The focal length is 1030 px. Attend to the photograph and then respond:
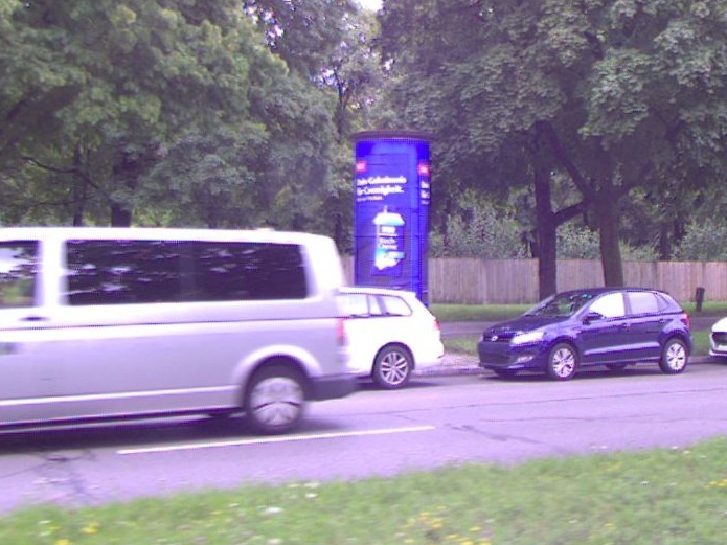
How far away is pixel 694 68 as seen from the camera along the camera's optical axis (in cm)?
1725

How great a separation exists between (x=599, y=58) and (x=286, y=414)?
1016cm

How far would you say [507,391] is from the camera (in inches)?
499

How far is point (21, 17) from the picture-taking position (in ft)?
58.0

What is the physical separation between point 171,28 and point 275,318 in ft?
33.2

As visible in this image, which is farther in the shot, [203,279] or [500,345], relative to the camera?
[500,345]

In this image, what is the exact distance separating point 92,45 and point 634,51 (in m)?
9.29

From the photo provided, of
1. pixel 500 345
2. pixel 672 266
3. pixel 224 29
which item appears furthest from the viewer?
pixel 672 266

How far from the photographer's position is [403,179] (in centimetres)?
1854

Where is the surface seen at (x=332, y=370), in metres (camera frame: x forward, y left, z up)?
(10.39, 0.30, -0.95)

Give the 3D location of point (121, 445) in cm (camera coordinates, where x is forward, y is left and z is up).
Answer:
(923, 211, -146)

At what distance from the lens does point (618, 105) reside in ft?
58.9

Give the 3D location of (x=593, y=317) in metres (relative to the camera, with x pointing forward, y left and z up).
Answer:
(16.54, -3.75, -0.70)

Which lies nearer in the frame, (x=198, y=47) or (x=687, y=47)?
(x=687, y=47)

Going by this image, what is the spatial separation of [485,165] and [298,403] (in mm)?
14488

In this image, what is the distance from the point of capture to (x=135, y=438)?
952 cm

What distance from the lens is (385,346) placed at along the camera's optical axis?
34.9 feet

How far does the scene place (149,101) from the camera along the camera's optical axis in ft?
59.1

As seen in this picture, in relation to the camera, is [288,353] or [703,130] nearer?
[288,353]

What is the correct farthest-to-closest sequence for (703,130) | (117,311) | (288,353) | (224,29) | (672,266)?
(672,266), (703,130), (224,29), (288,353), (117,311)

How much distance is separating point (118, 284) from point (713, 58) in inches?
468

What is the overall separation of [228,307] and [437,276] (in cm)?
3071

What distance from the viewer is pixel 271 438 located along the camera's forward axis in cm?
975
